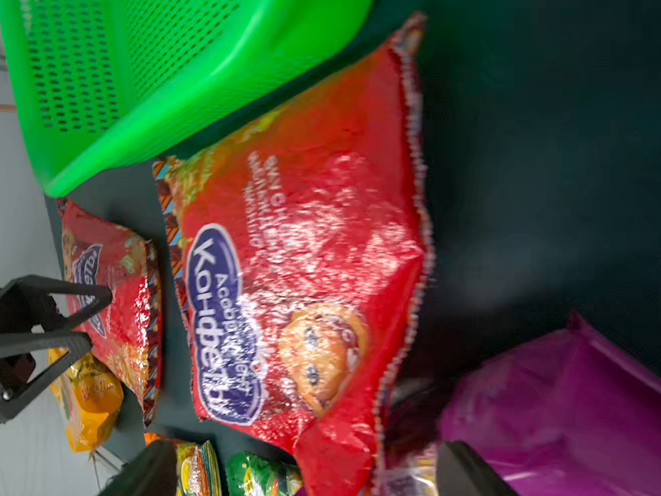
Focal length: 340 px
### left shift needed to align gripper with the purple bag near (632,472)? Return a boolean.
False

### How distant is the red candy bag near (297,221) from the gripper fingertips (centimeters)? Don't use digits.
Eleven centimetres

